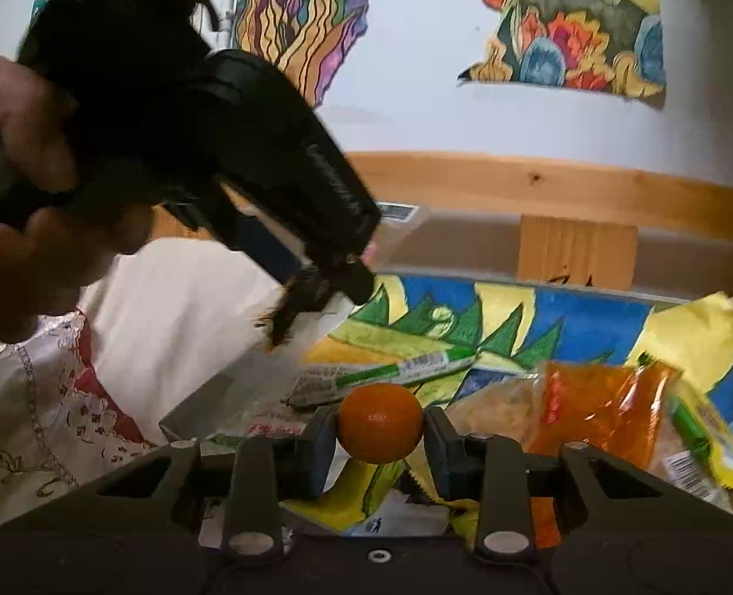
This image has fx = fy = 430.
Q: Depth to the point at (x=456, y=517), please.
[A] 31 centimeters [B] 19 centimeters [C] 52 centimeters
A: B
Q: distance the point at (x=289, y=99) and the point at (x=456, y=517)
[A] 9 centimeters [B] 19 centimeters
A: B
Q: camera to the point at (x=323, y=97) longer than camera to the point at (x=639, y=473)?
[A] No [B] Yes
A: B
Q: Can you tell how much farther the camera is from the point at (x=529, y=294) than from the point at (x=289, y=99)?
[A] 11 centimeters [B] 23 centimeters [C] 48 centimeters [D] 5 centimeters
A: B
